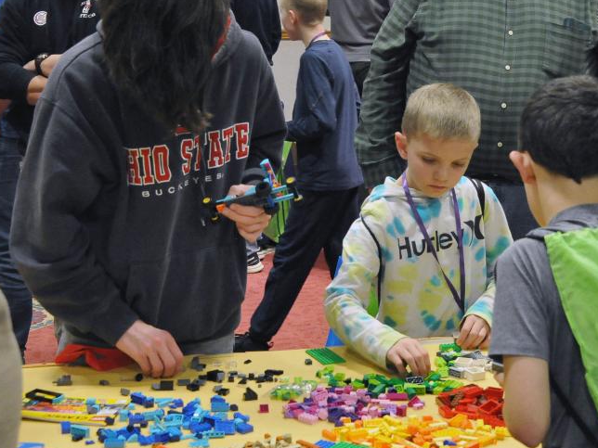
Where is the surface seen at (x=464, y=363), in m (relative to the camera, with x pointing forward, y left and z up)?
(2.06, -0.38, -0.32)

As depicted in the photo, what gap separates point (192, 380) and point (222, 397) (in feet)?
0.34

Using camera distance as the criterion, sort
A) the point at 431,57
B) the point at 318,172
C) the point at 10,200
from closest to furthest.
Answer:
the point at 431,57 < the point at 10,200 < the point at 318,172

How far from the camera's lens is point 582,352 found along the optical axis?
1441mm

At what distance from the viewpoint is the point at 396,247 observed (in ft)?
7.57

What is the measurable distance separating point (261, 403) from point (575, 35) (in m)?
1.77

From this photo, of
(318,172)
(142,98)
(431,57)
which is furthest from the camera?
(318,172)

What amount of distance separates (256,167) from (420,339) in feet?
1.95

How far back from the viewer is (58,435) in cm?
170

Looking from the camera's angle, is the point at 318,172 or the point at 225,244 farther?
the point at 318,172

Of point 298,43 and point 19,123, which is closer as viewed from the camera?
point 19,123

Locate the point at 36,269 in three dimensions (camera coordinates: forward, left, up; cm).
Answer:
(191, 56, -10)

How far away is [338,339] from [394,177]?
875 mm

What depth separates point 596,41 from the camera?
2.94 meters

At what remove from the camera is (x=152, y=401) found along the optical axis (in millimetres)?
1845

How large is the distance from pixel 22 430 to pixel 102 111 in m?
0.67

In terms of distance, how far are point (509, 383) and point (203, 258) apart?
83 cm

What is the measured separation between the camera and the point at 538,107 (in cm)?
160

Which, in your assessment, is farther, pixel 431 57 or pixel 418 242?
pixel 431 57

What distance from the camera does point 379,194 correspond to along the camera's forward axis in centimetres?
237

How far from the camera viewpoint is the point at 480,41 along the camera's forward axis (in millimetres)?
2931

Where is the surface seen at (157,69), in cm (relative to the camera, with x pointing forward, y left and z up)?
(184, 29, 32)

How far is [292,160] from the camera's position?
624 cm
